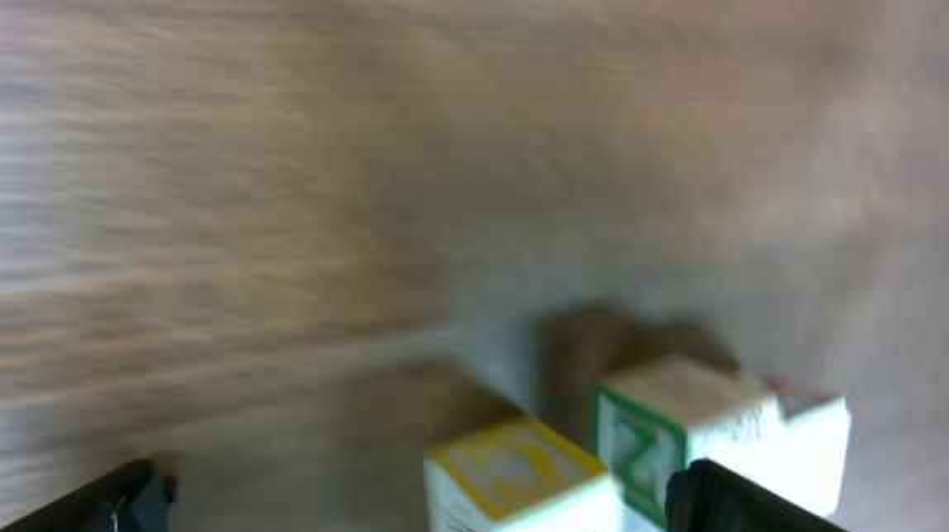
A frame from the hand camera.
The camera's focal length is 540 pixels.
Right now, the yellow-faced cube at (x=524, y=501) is 0.02 m from the gripper tips.
